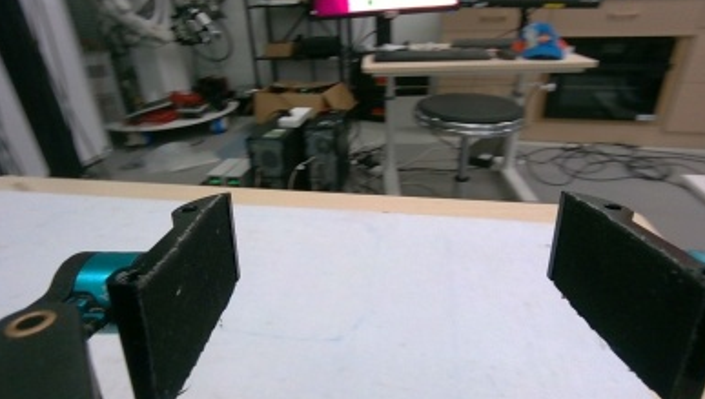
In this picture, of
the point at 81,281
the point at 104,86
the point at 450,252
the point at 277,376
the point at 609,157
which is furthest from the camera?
the point at 104,86

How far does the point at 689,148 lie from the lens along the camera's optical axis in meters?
2.343

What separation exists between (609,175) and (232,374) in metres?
2.329

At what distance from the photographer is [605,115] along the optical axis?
95.89 inches

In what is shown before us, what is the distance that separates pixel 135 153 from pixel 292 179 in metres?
1.468

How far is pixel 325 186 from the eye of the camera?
1.937 m

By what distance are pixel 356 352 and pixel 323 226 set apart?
0.183 metres

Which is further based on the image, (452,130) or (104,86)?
(104,86)

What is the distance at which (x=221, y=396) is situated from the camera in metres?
0.266

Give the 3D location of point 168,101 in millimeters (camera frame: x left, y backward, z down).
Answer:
(1355, -2899, -725)

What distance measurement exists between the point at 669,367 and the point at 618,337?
12 mm

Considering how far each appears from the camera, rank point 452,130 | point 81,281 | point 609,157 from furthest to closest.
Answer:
point 609,157 > point 452,130 > point 81,281

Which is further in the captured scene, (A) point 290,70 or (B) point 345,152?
(A) point 290,70

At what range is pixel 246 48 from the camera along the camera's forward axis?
3.302 metres

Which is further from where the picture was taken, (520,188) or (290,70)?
(290,70)

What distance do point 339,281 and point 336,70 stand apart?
3113 millimetres

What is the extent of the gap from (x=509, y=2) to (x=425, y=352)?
1.748 metres

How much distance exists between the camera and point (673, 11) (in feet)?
6.802

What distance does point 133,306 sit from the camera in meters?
0.062

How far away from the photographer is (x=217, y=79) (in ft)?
10.632

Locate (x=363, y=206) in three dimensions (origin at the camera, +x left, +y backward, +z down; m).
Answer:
(-0.015, -0.531, 0.010)

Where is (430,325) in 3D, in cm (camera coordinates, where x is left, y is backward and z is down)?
(-6.2, -31.5, 10.0)

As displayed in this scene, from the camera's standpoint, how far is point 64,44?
6.890 ft
